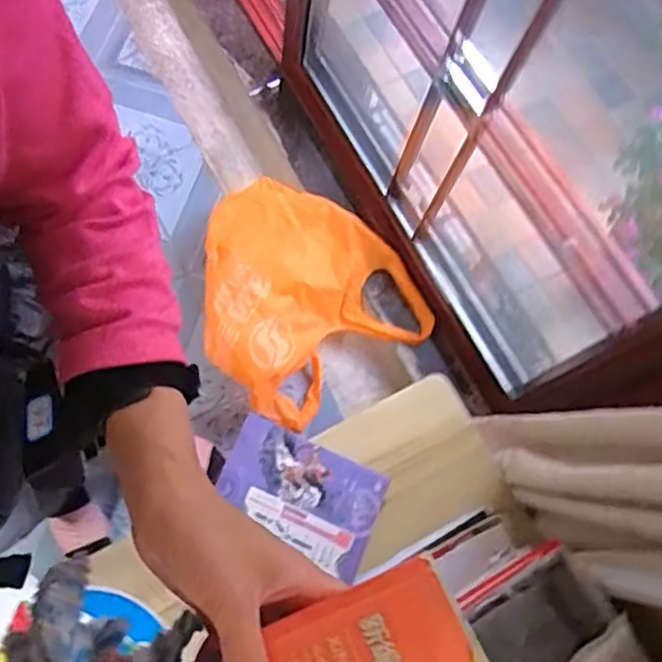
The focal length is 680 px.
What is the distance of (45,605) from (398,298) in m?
1.18

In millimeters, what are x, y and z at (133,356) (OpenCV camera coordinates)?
(-106, 14, 358)

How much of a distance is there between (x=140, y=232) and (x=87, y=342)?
7.5cm

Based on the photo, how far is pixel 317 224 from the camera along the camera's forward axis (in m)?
1.47

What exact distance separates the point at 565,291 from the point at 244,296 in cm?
70.8

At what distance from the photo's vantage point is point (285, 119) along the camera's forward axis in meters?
1.61

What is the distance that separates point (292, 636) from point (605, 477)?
19.37 inches

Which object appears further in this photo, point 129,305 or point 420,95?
point 420,95

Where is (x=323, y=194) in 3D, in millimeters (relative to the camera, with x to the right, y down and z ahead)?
(-20, -315, 1541)

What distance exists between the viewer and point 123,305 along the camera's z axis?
0.37 meters

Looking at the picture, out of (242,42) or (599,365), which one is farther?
(242,42)

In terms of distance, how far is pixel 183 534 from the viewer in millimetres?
326

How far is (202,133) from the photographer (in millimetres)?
1650

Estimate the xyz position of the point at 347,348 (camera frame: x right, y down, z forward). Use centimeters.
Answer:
(3.3, 3.6, 147.1)

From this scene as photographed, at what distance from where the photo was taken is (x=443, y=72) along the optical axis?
109.3 centimetres

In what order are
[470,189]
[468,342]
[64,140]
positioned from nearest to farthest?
[64,140]
[468,342]
[470,189]

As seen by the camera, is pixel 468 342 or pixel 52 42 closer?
pixel 52 42

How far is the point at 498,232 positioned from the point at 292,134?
53.4cm

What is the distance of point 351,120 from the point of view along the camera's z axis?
4.975 feet

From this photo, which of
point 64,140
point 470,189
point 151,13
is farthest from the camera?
point 151,13

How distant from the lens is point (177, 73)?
171.6 cm

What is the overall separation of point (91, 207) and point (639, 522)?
0.56m

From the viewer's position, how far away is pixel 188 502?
33.0 centimetres
